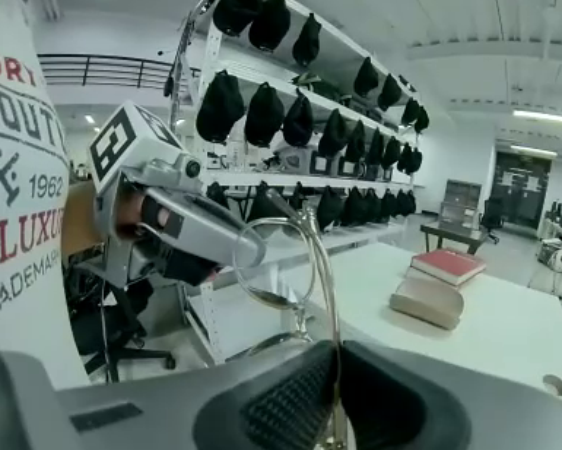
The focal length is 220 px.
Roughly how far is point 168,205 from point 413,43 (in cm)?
335.2

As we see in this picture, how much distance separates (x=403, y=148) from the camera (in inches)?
64.19

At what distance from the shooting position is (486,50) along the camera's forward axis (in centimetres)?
134.6

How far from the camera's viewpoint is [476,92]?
8.145 ft

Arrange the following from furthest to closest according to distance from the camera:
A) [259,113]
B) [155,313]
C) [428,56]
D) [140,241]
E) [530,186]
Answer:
[530,186]
[428,56]
[155,313]
[259,113]
[140,241]

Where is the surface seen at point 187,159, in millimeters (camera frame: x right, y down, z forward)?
(-101, -68, 234)

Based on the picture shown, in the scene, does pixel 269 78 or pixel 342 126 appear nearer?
pixel 269 78

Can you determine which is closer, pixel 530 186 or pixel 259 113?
pixel 259 113

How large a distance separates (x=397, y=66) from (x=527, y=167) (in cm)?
444.2

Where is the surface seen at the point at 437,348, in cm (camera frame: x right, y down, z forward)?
(28.6, 24.4, 31.7)

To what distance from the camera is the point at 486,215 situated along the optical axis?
3684 millimetres

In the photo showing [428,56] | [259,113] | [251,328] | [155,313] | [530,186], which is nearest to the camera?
[259,113]

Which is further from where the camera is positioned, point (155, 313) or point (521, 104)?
point (521, 104)

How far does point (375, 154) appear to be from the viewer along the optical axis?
1.358 meters

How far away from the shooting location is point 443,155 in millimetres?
4240

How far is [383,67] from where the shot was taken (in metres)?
1.243

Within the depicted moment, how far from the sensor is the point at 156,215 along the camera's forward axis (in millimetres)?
190

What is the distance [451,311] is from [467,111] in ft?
15.522

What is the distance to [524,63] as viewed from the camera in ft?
4.112

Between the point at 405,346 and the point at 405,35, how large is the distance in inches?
126.82

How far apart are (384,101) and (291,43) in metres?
0.735

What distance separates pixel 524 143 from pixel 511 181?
1.037 m

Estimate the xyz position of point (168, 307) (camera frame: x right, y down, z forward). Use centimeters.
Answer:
(-78.2, 54.4, 145.3)
